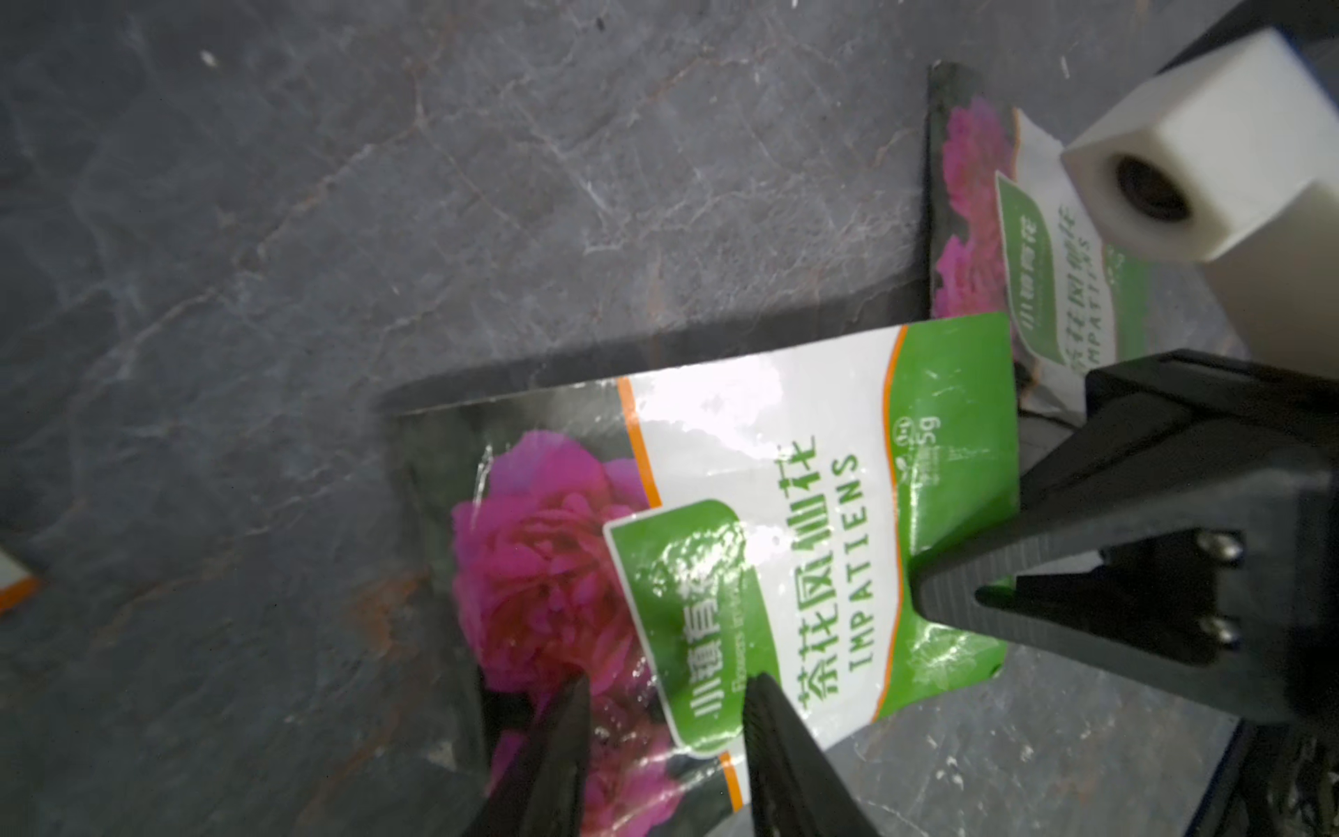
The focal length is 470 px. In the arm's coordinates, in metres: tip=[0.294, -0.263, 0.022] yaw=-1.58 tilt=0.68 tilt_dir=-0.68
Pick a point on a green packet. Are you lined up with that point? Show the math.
Green packet: pixel (681, 527)
Spot straight below the gripper: (655, 678)
Offset right in the image ~ 0.005 m
Offset up in the image ~ 0.029 m
Image right, in the arm's axes = (cos(yaw), sin(yaw)) = (cos(-1.58), sin(-1.58)) = (-0.009, -1.000)
Image up, in the arm's axes = (-sin(yaw), cos(yaw)) = (1.000, -0.009)
Move = offset right * image right + offset up * image up = 0.005 * (-0.009, -1.000) + 0.029 * (1.000, -0.009) = (0.029, -0.005) m
Target = tip + move = (0.294, -0.263) + (0.029, -0.005) = (0.323, -0.268) m
Distance to move = sqrt(0.029**2 + (-0.005)**2) = 0.029 m
Lined up (within 0.02 m)? 0.029 >= 0.02, so no
